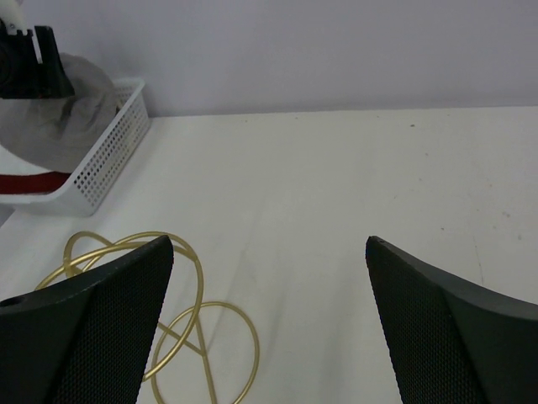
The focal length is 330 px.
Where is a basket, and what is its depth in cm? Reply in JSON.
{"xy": [85, 189], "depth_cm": 59.1}
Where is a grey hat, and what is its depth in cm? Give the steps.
Location: (51, 134)
Edges: (25, 160), (95, 66)
Apparent span = √((95 - 25)² + (160 - 66)²) = 117 px
Real span ≈ 21.5 cm
Depth = focal length · real span / apparent span = 330 · 21.5 / 117 = 60.6 cm
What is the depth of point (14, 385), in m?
0.063
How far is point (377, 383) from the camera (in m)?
0.353
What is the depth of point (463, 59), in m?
0.529
